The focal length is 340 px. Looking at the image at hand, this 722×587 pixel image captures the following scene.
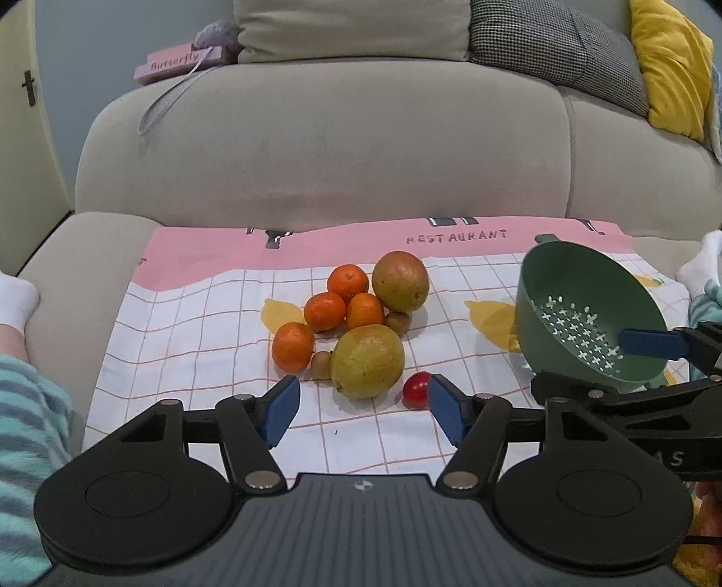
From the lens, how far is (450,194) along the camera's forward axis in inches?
20.88

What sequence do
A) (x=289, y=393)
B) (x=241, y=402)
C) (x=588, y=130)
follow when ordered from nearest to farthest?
(x=241, y=402), (x=289, y=393), (x=588, y=130)

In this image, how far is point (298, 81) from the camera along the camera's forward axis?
44.7 centimetres

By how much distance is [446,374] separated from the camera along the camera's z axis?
0.316m

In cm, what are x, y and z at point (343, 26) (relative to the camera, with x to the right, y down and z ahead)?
(-3.2, -45.1, 41.7)

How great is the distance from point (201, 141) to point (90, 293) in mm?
292

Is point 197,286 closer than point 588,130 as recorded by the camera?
Yes

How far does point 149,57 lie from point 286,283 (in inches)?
22.94

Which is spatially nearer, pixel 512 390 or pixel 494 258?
pixel 512 390

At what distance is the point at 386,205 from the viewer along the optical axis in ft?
1.734

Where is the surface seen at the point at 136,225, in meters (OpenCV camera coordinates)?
(-0.388, -0.131, 0.474)

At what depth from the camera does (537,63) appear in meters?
0.465

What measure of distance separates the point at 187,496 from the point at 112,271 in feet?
1.588

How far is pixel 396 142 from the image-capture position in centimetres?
48.9

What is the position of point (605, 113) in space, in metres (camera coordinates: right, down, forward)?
(0.518, -0.401, 0.493)

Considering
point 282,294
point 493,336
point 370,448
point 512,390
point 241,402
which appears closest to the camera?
point 241,402

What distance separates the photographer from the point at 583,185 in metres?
0.541

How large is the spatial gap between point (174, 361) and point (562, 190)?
27.35 inches

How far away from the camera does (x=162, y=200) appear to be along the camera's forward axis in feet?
1.601

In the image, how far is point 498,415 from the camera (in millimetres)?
89

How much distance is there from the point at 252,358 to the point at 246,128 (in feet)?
1.187

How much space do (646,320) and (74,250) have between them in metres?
0.804
